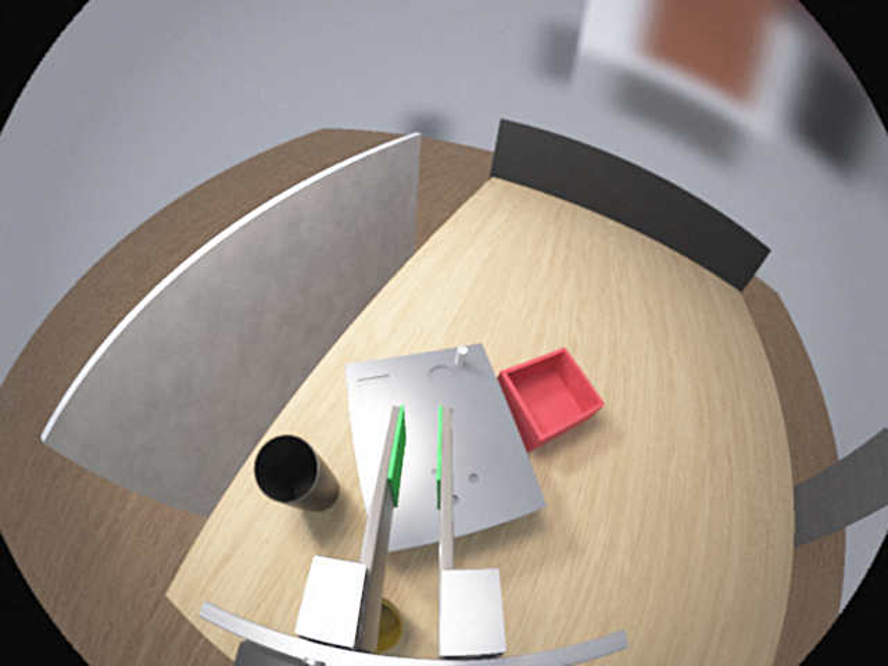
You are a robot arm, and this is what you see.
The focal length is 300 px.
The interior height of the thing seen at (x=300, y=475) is 4.0 inches.
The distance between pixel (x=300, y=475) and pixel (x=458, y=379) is 9.1 inches.
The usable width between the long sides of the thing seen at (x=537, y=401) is 3.7 inches.
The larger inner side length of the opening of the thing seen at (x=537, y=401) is 4.1 inches.
